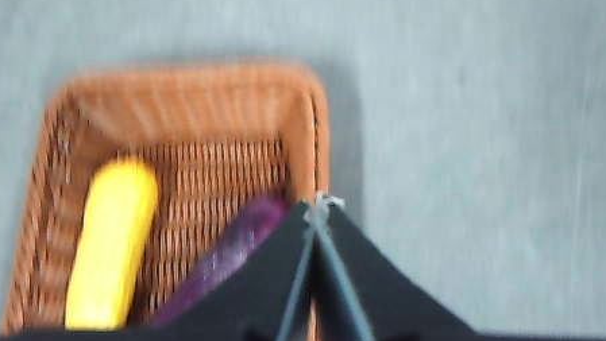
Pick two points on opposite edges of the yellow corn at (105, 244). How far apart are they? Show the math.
Physical span ~ 3.9 cm
Opposite edges: (80, 238), (142, 254)
Span in the image = sqrt((142 - 80)**2 + (254 - 238)**2) = 64 px
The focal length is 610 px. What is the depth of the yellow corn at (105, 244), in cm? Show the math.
Distance = focal length * physical span / span in the image = 610 * 3.9 / 64 = 37.2 cm
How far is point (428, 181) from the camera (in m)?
0.444
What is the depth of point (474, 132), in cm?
45.6
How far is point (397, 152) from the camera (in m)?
0.453
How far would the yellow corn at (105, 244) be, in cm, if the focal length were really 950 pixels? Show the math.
Distance = focal length * physical span / span in the image = 950 * 3.9 / 64 = 57.9 cm
